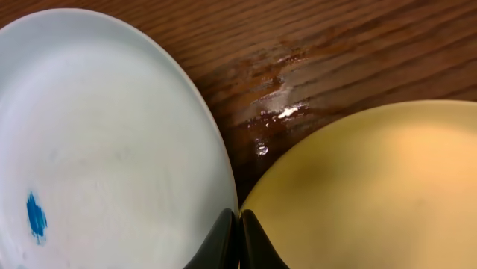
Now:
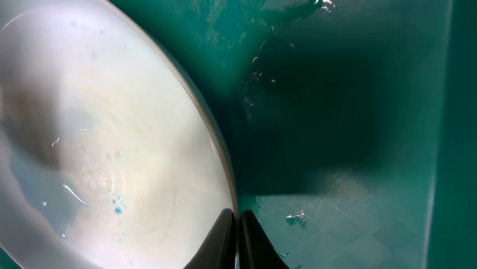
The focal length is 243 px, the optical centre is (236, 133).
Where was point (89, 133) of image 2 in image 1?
out of view
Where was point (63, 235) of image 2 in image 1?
out of view
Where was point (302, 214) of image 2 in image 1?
out of view
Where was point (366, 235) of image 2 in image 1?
out of view
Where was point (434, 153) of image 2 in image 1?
out of view
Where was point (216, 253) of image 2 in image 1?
on the gripper
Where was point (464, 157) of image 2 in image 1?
out of view
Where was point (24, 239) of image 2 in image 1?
out of view
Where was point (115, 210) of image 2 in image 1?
out of view
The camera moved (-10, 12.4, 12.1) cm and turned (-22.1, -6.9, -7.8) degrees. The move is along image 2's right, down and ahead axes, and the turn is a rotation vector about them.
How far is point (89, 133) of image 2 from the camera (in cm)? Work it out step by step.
In image 1: out of view, so can't triangulate
Depth by eye ≈ 12.7 cm
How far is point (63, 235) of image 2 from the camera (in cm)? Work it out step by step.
In image 1: out of view, so can't triangulate
Depth by eye ≈ 15.8 cm
